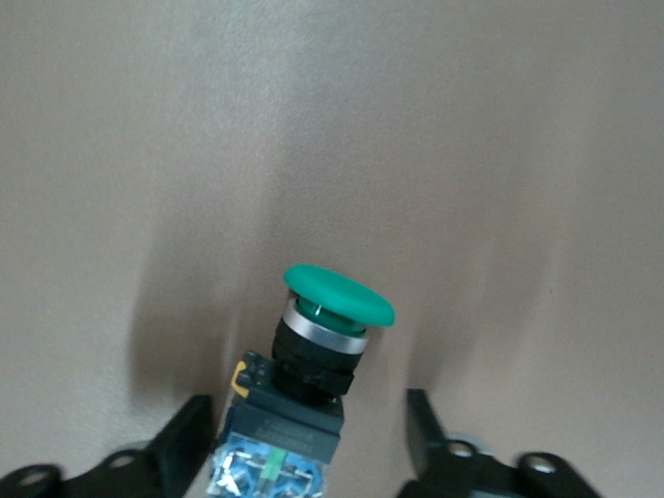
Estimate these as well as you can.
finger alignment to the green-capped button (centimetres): right 1.0 / up 5.1
